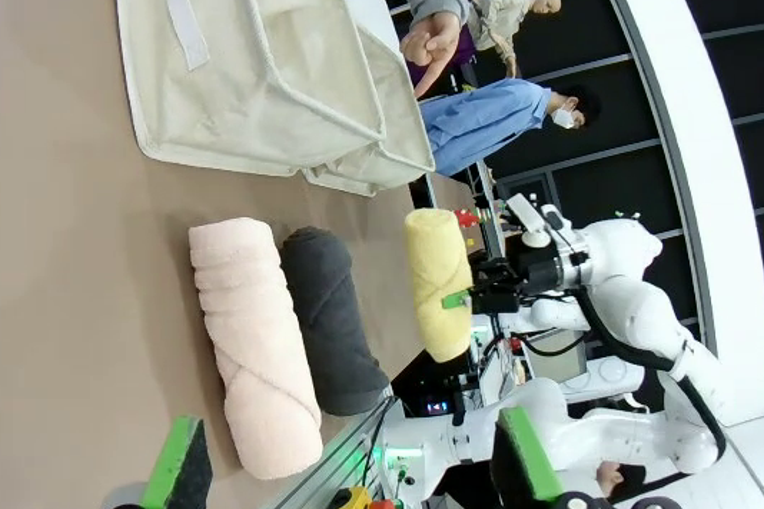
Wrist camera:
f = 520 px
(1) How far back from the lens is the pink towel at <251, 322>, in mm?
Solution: About 401 mm
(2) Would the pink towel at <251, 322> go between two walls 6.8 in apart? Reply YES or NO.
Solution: YES
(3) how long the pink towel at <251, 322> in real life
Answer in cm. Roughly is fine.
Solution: About 21 cm
